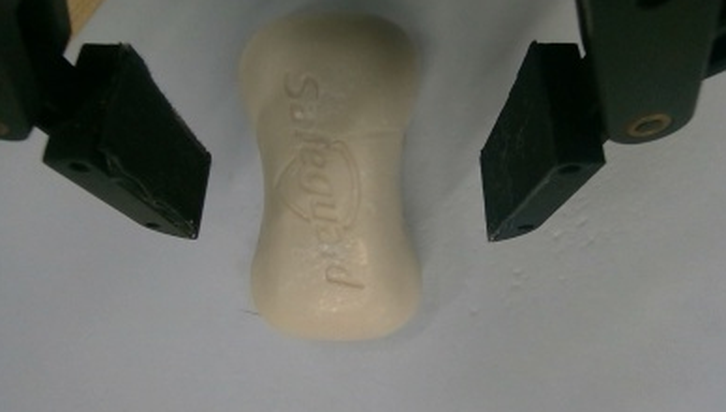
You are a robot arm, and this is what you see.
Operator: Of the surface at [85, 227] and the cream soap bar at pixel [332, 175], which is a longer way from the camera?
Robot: The surface at [85, 227].
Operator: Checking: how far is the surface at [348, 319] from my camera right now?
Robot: Around 4.5 in.
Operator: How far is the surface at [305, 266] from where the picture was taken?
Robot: Around 4.4 in.
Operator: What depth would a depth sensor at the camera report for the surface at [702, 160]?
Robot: Around 4.9 in.
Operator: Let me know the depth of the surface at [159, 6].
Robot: Around 5.4 in.
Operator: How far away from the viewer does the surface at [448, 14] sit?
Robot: Around 5.1 in.
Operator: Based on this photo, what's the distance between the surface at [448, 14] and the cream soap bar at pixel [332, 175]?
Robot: Around 2.7 in.
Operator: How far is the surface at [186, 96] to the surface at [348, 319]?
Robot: Around 3.7 in.
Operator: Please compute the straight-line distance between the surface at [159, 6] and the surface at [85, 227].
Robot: Around 3.3 in.
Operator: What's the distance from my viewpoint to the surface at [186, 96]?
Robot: Around 5.5 in.
